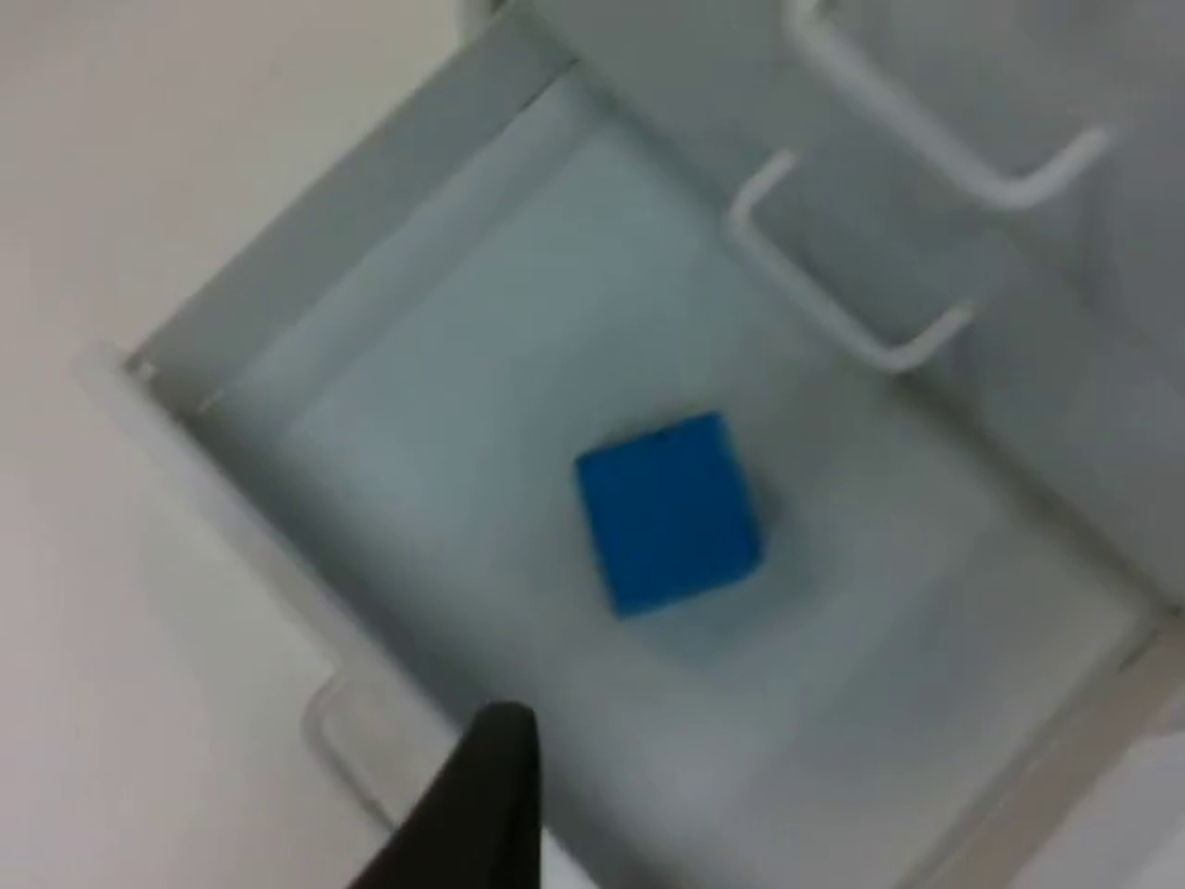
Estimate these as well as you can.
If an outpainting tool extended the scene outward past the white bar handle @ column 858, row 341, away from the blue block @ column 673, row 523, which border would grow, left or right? Right.
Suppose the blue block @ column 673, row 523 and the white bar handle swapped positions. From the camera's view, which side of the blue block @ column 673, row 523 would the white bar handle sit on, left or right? Left.
